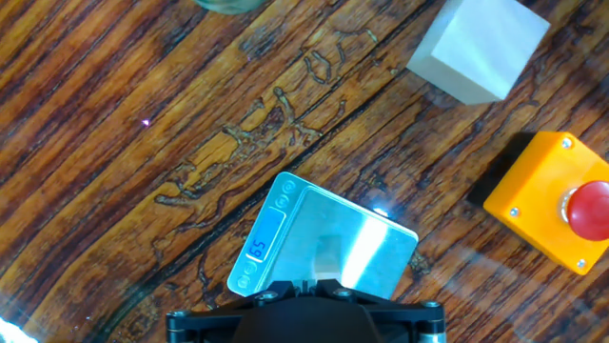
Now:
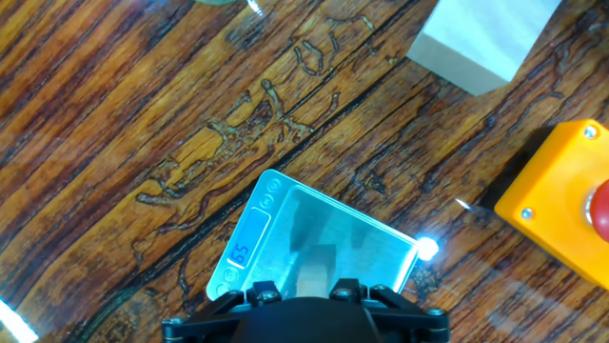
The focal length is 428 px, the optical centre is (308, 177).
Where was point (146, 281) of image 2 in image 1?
[166, 276]
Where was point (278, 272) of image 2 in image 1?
[294, 265]
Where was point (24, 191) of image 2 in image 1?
[39, 195]
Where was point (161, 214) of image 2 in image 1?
[179, 214]
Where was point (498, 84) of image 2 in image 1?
[491, 99]
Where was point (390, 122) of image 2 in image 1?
[391, 127]
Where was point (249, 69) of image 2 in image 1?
[262, 77]
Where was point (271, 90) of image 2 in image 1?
[283, 97]
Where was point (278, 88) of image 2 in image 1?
[289, 95]
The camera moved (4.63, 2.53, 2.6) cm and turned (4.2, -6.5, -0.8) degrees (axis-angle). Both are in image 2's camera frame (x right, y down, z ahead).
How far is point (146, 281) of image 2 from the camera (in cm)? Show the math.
Match in image 1: (166, 276)
Lens distortion: small
Corrected for the turn = (166, 276) rotated by (-4.2, 6.5, 0.8) degrees = (214, 304)
Shift in x = 214 - 146 = 68 px
Pixels from centre = 214 - 308 = -94 px
Depth = (focal length × move right - pixels from centre × move ahead) / shift = (428 × 4.63 - (-94) × 2.6) / 68 = (1981.64 - (-244.4)) / 68 = 2226.04 / 68 = 32.7 cm
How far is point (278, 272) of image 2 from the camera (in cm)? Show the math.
Match in image 1: (294, 265)
Lens distortion: small
Corrected for the turn = (294, 265) rotated by (-4.2, 6.5, 0.8) degrees = (341, 299)
Shift in x = 341 - 278 = 63 px
Pixels from centre = 341 - 308 = 33 px
Depth = (focal length × move right - pixels from centre × move ahead) / shift = (428 × 4.63 - 33 × 2.6) / 63 = (1981.64 - 85.8) / 63 = 1895.84 / 63 = 30.1 cm
